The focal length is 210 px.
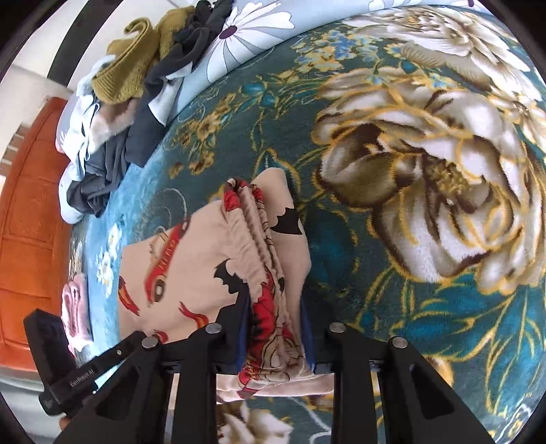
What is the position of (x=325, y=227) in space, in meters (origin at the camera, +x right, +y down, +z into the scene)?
(0.034, -0.004, 0.132)

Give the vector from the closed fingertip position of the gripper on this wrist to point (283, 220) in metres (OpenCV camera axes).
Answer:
(0.006, -0.045, 0.002)

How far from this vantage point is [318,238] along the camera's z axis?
133mm

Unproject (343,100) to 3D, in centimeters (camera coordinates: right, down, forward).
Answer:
(6.0, -11.2, 14.2)

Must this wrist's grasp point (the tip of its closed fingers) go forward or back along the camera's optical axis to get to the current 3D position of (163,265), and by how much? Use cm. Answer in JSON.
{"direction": "forward", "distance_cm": 5.0}

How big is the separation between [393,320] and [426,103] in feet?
0.521

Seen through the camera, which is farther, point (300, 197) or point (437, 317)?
point (300, 197)

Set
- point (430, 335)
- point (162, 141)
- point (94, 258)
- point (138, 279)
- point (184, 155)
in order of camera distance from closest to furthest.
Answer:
point (430, 335) < point (138, 279) < point (184, 155) < point (162, 141) < point (94, 258)

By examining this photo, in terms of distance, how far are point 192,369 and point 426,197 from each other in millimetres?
145

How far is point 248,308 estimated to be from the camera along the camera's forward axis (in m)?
0.096

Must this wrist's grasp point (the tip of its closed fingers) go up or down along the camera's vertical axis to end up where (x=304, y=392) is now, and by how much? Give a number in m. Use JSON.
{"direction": "down", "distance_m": 0.059}

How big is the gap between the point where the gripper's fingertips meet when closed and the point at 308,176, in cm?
8.3

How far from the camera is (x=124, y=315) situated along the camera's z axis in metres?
0.189

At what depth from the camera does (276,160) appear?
0.535 feet

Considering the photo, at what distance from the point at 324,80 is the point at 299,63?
5.3 cm

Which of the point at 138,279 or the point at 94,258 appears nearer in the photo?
the point at 138,279

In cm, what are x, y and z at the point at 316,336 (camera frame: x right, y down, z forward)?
(1.8, 4.1, 7.6)

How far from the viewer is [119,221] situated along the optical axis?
0.330m

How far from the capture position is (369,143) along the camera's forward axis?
0.126 m

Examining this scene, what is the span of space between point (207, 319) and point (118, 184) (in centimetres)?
41.6

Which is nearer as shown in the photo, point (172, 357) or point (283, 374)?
point (172, 357)

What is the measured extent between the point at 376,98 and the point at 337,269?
5.48 inches

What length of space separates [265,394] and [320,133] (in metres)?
0.192

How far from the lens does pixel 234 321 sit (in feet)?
0.280

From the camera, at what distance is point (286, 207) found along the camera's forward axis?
13.4 centimetres

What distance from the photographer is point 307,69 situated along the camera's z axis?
169 millimetres

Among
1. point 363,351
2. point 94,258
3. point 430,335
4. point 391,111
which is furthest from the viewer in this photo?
point 94,258
